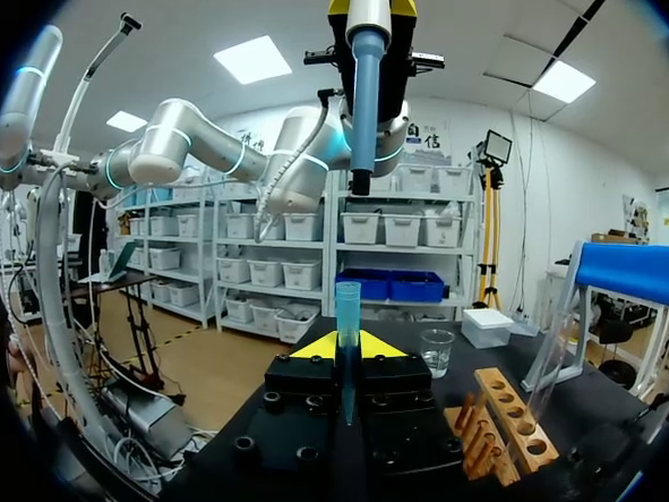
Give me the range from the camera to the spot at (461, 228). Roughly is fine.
2.0 meters
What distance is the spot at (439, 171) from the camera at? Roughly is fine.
1.7 meters
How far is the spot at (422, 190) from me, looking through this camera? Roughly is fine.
1.8 meters
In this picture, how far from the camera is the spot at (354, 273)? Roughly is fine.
2.2 meters
